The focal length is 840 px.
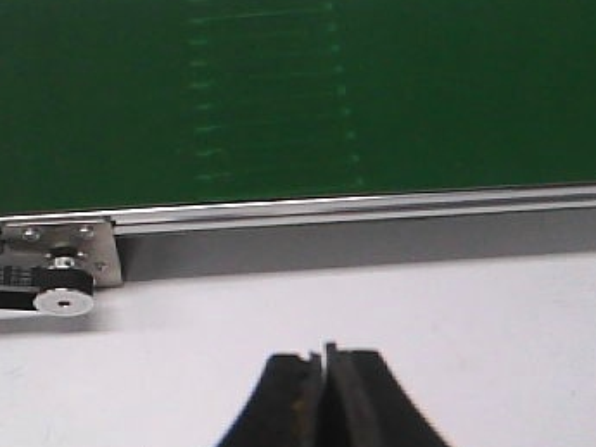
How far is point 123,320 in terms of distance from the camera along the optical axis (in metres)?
0.442

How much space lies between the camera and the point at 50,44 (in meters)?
0.446

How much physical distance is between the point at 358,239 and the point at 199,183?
11.0 cm

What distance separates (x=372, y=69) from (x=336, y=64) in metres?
0.019

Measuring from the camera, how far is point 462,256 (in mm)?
472

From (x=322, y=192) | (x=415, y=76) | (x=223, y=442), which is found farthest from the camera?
(x=415, y=76)

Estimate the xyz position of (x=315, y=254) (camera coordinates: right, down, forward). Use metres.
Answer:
(0.010, 0.017, 0.468)

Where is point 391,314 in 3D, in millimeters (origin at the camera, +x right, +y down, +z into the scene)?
(50, 49, 451)

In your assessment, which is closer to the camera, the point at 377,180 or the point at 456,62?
the point at 377,180

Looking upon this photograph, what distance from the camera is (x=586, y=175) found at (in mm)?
415

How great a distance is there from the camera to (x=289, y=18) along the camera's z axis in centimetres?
46.2

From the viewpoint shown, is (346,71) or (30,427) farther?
(346,71)

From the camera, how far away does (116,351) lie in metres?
0.433

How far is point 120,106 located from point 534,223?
0.787 feet

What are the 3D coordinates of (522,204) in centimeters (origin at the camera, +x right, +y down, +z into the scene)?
(11.2, -0.9, 42.0)

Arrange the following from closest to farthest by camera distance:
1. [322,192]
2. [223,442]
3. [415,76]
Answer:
[223,442]
[322,192]
[415,76]

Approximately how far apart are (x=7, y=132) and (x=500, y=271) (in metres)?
0.268

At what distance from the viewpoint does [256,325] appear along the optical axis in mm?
444

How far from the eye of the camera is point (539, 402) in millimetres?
429

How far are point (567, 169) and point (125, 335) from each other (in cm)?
23.8

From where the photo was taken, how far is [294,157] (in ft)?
1.359

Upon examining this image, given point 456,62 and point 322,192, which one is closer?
point 322,192

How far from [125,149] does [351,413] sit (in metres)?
0.330
